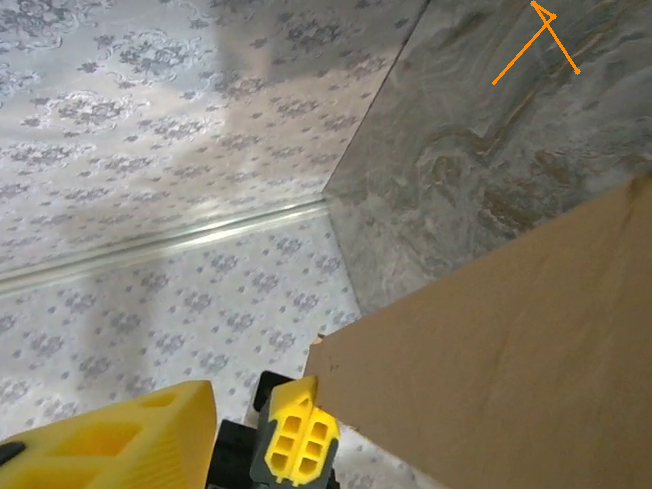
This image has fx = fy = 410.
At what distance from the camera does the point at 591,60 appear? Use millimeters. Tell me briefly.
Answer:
Around 219 millimeters.
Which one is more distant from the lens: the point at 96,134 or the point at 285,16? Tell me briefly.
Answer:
Probably the point at 96,134.
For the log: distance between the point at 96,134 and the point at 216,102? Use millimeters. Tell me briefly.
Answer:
Straight line: 117 millimeters.
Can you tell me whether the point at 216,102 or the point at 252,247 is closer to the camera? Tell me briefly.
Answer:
The point at 216,102 is nearer the lens.
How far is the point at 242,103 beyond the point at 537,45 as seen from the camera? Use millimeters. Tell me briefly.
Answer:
The point at 242,103 is farther by 163 millimeters.
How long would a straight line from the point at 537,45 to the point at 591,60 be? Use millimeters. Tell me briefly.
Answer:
About 41 millimeters apart.
